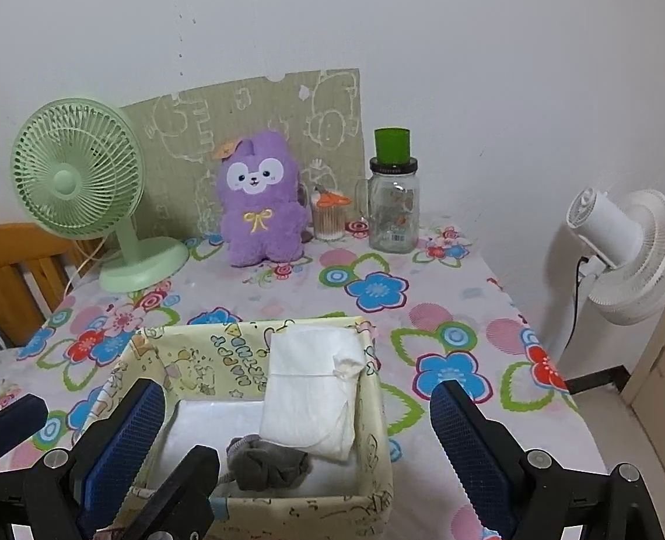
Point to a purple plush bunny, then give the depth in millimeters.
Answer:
(263, 198), 540 millimeters

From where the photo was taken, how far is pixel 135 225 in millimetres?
667

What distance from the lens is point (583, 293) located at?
24.47 inches

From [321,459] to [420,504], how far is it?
88mm

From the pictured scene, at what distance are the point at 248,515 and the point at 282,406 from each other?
0.094m

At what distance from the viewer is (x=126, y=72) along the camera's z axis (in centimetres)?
50.9

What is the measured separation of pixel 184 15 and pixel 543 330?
3.689 ft

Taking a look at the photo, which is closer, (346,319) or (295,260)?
(346,319)

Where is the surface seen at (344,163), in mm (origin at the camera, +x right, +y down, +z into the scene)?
(24, -195, 641)

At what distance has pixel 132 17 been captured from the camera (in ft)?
1.490

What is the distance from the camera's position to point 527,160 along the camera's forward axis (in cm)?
64.6

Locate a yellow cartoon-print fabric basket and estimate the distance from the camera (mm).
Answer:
(300, 522), 154 mm

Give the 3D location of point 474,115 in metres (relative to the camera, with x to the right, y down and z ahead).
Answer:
(0.274, -0.292, 0.601)

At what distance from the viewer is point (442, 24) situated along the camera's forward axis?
1.676 feet

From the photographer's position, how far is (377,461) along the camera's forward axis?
171 millimetres

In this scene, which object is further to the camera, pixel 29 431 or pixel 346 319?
pixel 346 319

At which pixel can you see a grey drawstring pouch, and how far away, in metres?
[268,466], 0.215 metres

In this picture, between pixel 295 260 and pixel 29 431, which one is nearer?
pixel 29 431

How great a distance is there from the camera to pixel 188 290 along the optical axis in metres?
0.517

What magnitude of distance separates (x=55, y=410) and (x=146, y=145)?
1.627 ft

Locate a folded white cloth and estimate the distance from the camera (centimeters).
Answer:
[314, 391], 22.6 centimeters
